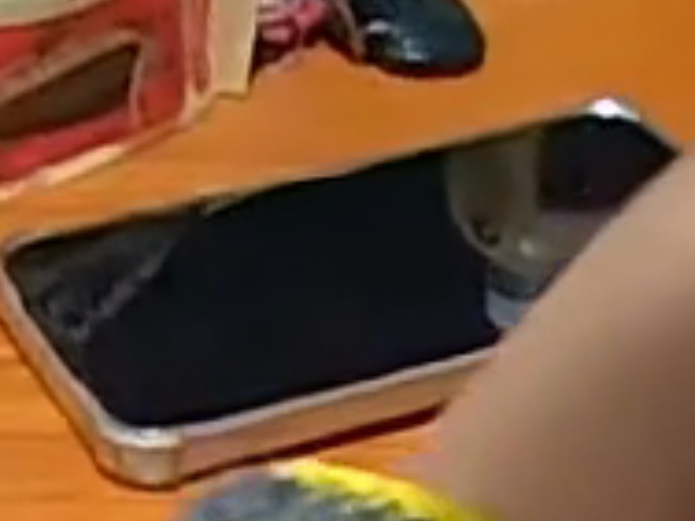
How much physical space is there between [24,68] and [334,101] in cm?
11.2

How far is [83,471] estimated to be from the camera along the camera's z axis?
40.2 cm

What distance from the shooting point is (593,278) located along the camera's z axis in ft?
0.829

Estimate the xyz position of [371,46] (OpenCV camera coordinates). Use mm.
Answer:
(6, -59, 573)

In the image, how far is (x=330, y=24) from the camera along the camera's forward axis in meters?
0.569

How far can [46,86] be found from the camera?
48.2cm

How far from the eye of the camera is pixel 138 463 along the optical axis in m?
0.398

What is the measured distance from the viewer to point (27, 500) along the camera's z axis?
1.293 feet

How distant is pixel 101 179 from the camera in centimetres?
50.1

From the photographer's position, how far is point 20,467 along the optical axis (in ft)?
1.319

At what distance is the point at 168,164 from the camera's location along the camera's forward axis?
51.7 cm

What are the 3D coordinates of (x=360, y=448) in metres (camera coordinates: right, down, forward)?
(0.003, 0.038, 0.423)

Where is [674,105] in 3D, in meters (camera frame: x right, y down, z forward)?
(0.096, -0.046, 0.629)

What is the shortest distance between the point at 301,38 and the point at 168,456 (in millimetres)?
202
